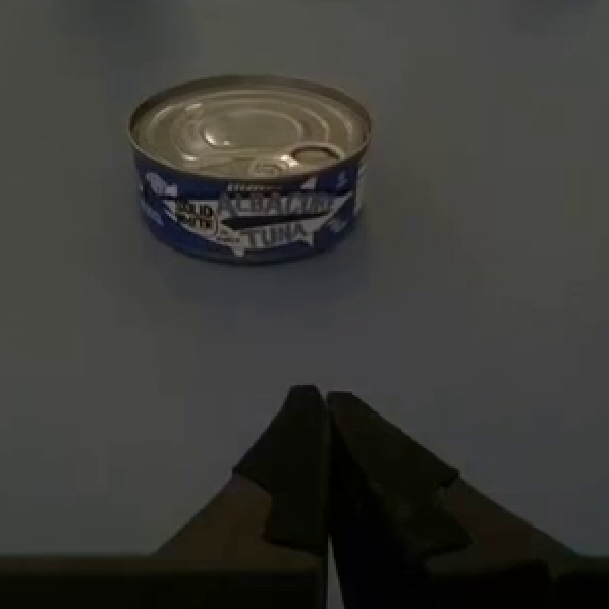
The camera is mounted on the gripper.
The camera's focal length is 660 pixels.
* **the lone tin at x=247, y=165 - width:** 7.4 cm
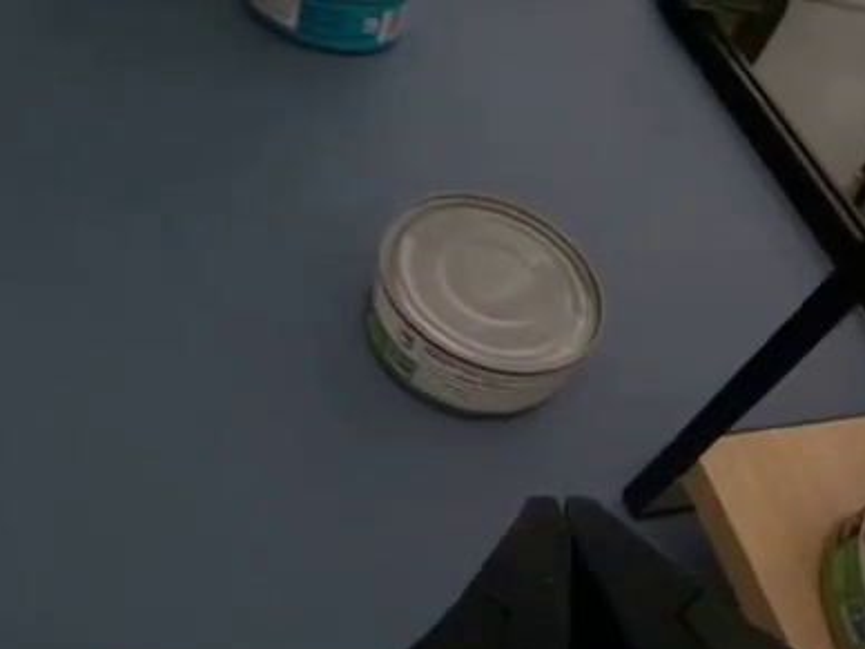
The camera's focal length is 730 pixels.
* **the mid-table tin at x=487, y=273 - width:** 8.0 cm
